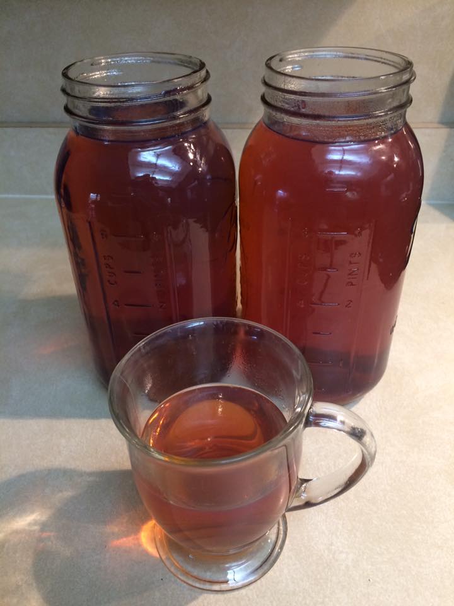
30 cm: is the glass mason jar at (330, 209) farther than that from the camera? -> Yep
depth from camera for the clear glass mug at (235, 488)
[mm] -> 398 mm
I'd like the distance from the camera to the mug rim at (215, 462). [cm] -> 37.9 cm
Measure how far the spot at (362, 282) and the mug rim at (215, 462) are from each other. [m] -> 0.161 m
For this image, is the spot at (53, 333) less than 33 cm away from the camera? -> Nope
